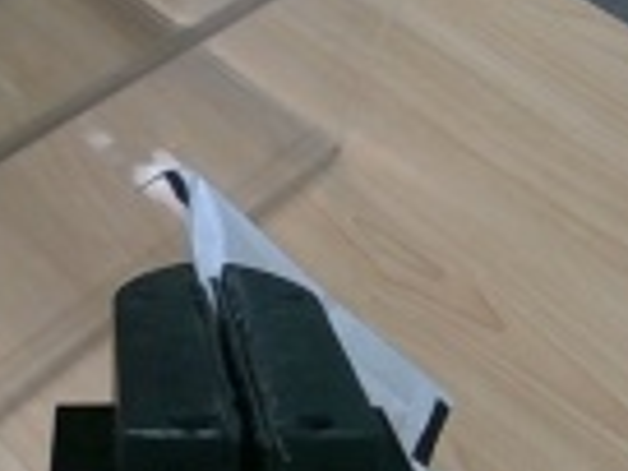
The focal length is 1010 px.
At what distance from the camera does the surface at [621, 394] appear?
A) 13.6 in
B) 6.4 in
A

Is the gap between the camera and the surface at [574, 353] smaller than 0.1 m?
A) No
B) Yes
A

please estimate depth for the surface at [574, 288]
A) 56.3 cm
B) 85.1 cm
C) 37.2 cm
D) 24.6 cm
C

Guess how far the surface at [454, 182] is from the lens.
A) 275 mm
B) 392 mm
B

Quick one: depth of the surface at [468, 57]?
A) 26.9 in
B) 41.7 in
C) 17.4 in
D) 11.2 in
C

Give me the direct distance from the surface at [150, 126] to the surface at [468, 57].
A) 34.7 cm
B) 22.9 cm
B

